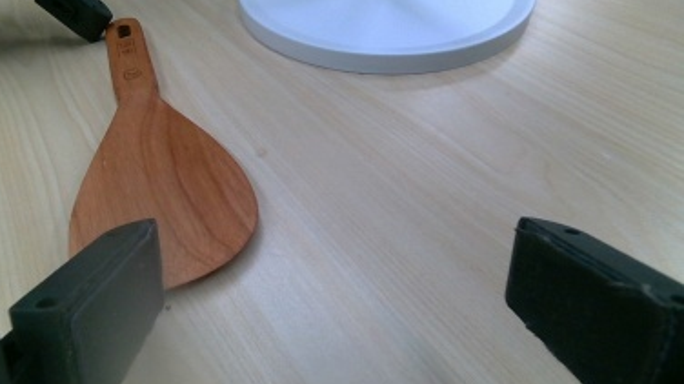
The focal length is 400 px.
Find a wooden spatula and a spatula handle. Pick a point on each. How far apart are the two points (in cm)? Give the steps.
Wooden spatula: pixel (166, 177), depth ≈ 17.8 cm
Spatula handle: pixel (133, 77), depth ≈ 22.8 cm
Difference in the image plane ≈ 7.2 cm
Depth difference = 22.8 - 17.8 = 5.0 cm
Straight-line distance = sqrt(difference in the image plane^2 + depth difference^2) = sqrt(7.2^2 + 5.0^2) = 8.8 cm
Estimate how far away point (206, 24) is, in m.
0.281
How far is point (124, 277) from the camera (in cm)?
7.5
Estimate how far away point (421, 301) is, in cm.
14.3
